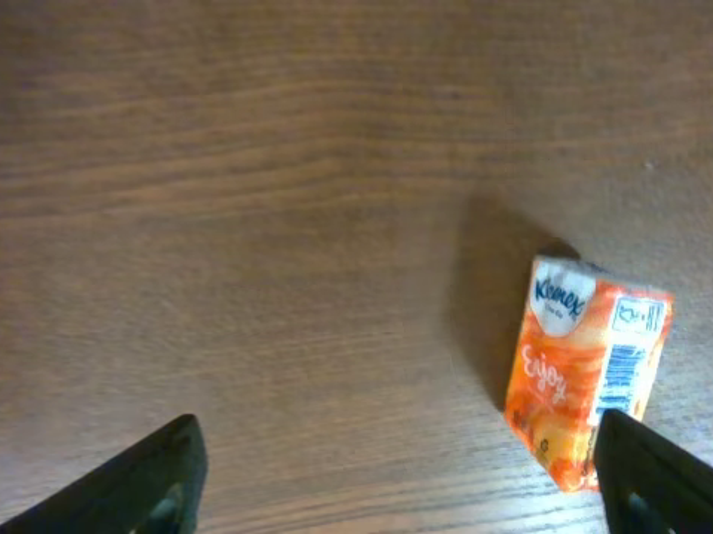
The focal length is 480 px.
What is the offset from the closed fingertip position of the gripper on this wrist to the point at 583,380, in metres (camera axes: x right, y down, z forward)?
(0.067, 0.004, 0.059)

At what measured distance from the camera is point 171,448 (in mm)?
85

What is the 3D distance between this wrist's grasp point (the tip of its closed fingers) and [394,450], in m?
0.12

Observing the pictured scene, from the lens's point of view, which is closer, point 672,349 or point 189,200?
point 189,200

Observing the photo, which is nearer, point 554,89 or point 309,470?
point 554,89

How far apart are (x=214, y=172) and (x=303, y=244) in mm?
41

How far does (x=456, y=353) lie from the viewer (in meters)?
0.20

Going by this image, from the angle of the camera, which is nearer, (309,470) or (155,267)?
(155,267)

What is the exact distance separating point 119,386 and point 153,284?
0.144 ft

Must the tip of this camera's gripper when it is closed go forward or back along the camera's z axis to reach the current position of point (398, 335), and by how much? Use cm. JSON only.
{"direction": "forward", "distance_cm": 10.4}

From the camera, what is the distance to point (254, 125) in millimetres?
180

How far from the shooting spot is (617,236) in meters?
0.20

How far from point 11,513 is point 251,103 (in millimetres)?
189

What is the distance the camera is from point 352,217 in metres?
0.19

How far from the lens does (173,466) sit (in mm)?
86

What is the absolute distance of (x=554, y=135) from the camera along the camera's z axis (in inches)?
7.30

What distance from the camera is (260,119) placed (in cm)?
18.0

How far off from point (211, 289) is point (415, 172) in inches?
3.56

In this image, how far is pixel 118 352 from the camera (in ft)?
0.64

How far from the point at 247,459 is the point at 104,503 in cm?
14.7

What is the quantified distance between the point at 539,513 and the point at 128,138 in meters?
0.24

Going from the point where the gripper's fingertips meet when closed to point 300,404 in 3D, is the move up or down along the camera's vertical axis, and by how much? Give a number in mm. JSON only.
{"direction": "down", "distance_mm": 23}

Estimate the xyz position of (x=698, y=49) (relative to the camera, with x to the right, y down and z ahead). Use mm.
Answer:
(138, -88, 181)

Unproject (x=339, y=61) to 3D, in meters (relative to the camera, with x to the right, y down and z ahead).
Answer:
(-0.006, -0.075, 0.177)

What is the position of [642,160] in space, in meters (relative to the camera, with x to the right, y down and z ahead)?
(0.119, -0.044, 0.189)
